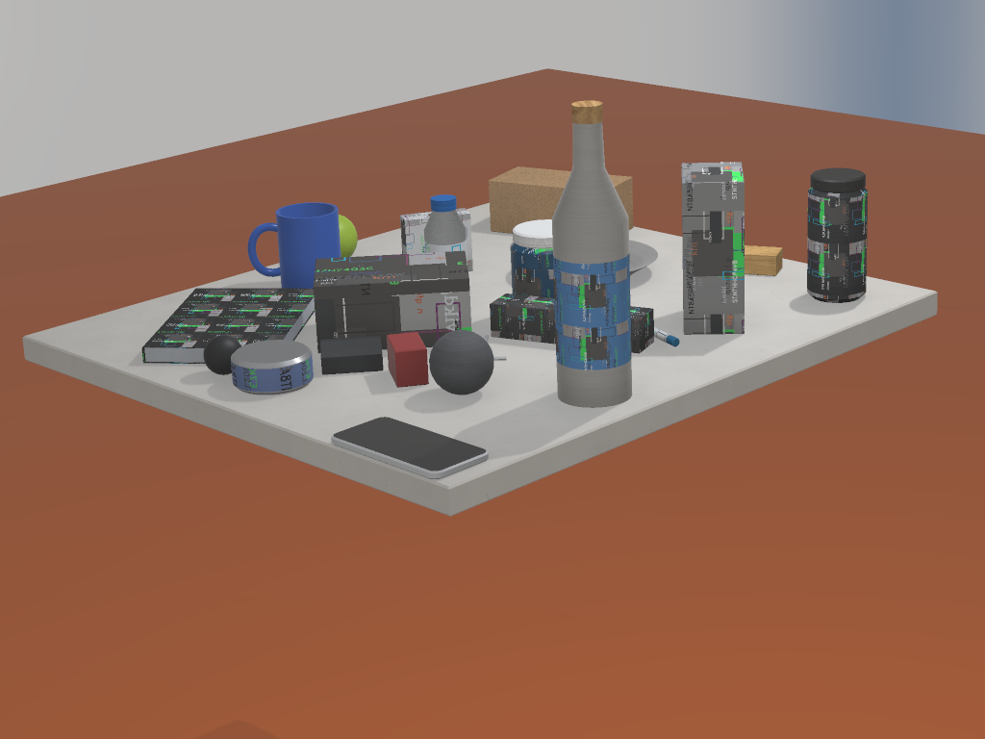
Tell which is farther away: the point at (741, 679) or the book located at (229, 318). The point at (741, 679).
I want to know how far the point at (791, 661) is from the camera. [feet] 11.9 ft.
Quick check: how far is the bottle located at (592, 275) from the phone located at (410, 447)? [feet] 0.8 ft.
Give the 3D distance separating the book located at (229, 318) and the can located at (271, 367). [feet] 0.7 ft.
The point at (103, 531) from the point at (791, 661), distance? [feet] 4.8 ft.
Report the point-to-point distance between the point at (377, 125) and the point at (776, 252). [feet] 17.6 ft.
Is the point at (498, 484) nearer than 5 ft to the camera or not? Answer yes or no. No.
